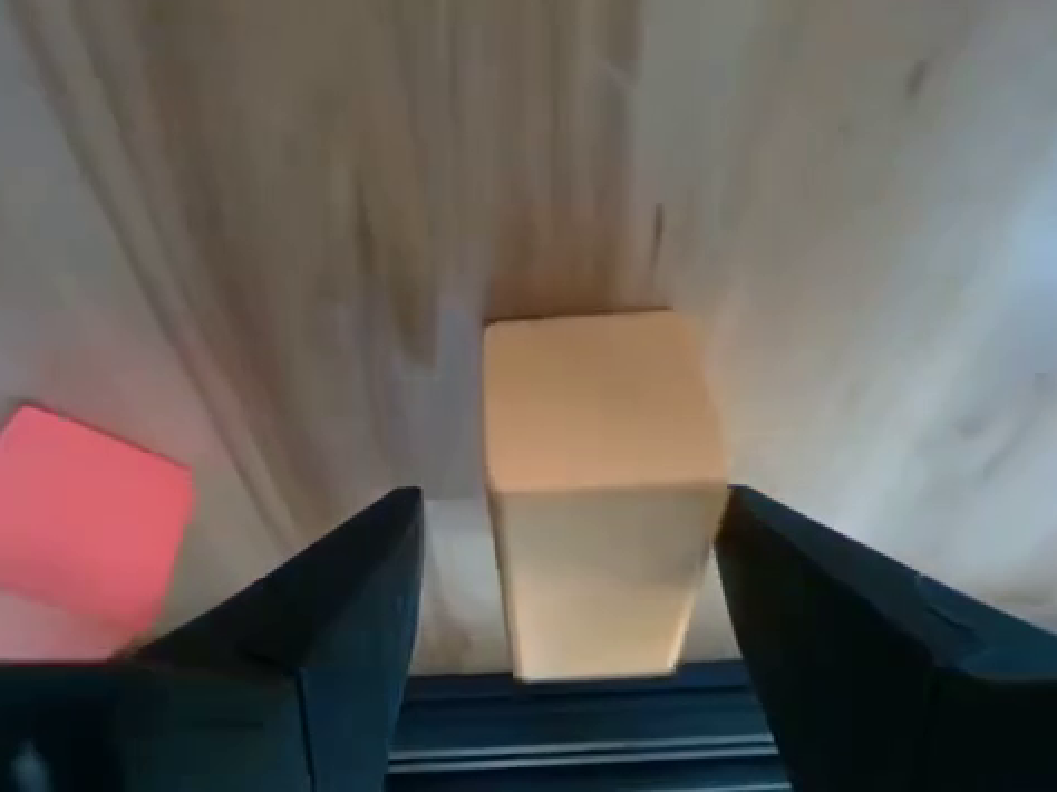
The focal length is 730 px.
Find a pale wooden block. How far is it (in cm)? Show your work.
Location: (596, 514)
Opposite edges: (488, 505), (726, 488)
Size in pixels = √((726 − 488)² + (505 − 488)²) = 239 px
Actual size ≈ 2.9 cm
Depth = focal length × actual size / size in pixels = 730 × 2.9 / 239 = 8.9 cm
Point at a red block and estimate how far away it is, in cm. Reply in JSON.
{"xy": [45, 536], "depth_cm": 10.4}
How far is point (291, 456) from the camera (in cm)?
13.2
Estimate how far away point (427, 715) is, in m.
0.190
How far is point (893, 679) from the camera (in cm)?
6.5
